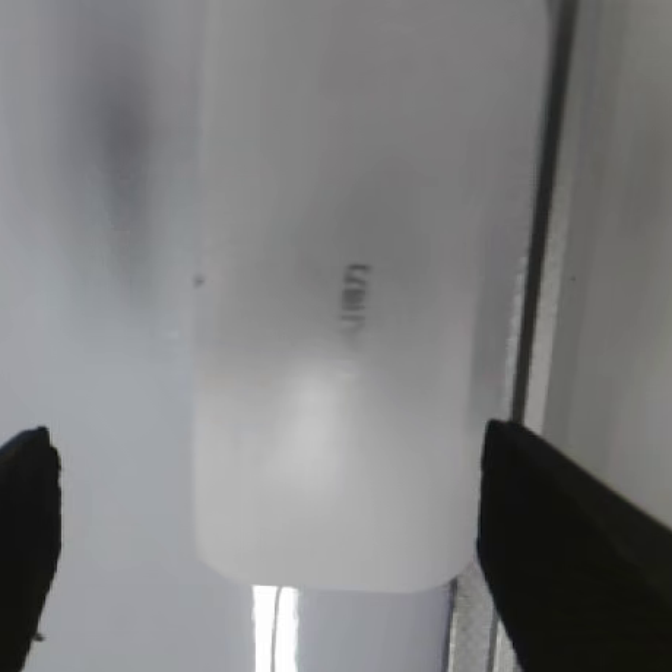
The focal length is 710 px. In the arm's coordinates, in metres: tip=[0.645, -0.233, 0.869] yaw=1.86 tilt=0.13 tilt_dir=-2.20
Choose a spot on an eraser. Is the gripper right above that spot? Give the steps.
Eraser: pixel (360, 294)
Spot straight below the gripper: (278, 383)
Offset right in the image ~ 0.018 m
Offset up in the image ~ 0.022 m
Image right, in the arm's axes = (cos(yaw), sin(yaw)) = (cos(1.86), sin(1.86)) = (-0.285, 0.958)
Image up, in the arm's axes = (-sin(yaw), cos(yaw)) = (-0.958, -0.285)
Move = offset right * image right + offset up * image up = 0.018 * (-0.285, 0.958) + 0.022 * (-0.958, -0.285) = (-0.026, 0.011) m
New position = tip + move = (0.645, -0.233) + (-0.026, 0.011) = (0.619, -0.222) m
Length of the move = sqrt((-0.026)**2 + 0.011**2) = 0.028 m
Lined up (within 0.02 m)? 0.028 >= 0.02, so no
